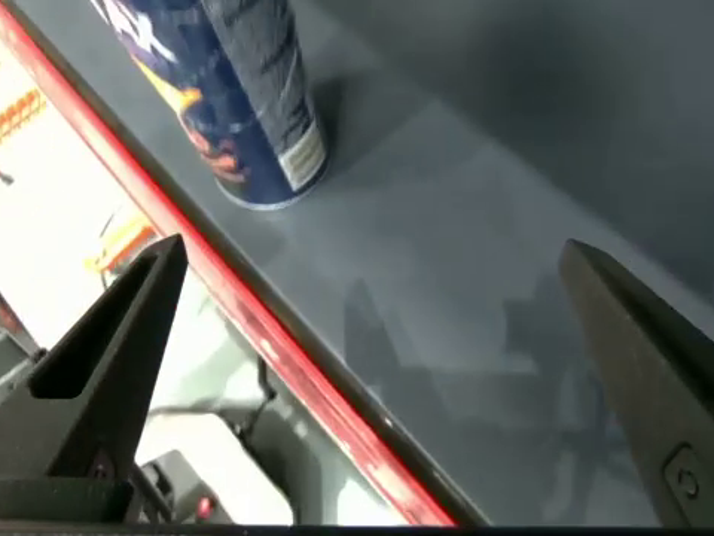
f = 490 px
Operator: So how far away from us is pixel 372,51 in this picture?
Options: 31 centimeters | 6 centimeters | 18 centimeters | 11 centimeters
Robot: 31 centimeters
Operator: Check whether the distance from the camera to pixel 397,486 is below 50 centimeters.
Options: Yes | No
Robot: Yes
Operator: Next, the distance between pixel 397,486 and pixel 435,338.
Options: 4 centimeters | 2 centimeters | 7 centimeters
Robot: 7 centimeters
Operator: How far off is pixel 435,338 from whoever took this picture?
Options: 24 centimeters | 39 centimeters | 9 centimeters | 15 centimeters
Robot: 24 centimeters
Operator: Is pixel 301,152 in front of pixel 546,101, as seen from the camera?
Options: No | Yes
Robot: Yes
